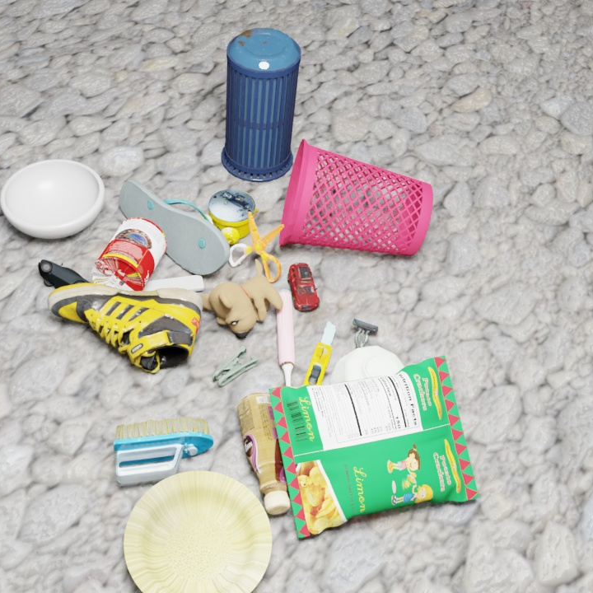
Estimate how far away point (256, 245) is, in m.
1.25
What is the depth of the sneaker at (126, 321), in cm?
114.1
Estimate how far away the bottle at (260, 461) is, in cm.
103.3
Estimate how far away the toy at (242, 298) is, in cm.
118.5
